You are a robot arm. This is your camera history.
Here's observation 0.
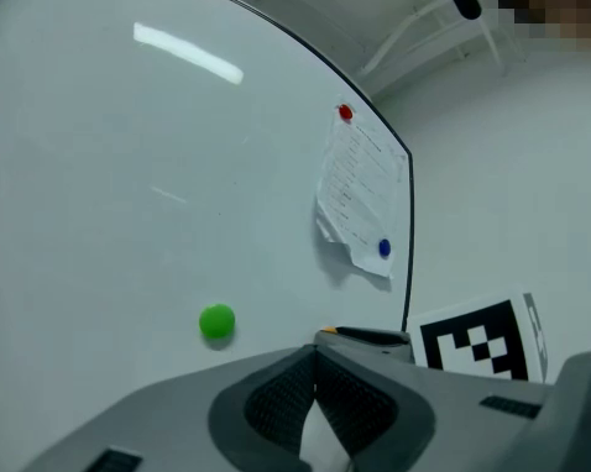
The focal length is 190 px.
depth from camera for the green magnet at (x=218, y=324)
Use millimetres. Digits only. 136
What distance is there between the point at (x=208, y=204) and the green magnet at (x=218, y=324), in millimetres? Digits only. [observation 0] 100
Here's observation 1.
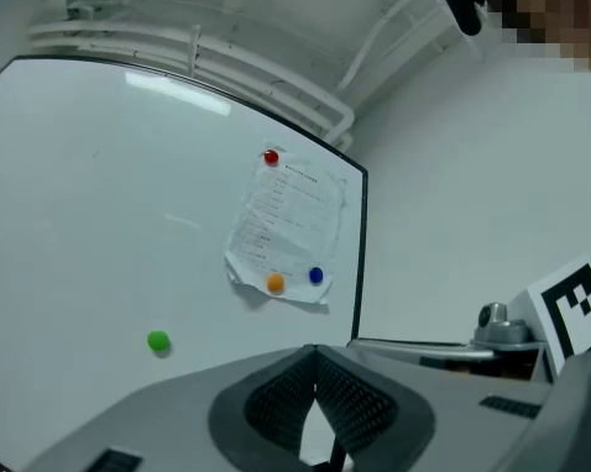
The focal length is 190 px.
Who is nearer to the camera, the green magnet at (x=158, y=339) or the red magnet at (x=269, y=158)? green magnet
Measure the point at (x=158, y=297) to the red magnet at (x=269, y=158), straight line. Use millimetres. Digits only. 305
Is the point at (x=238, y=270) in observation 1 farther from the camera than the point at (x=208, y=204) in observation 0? yes
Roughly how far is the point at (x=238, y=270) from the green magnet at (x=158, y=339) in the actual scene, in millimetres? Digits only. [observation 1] 149
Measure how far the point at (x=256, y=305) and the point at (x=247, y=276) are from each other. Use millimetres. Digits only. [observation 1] 51
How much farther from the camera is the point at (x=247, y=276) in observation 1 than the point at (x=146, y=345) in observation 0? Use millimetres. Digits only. 165
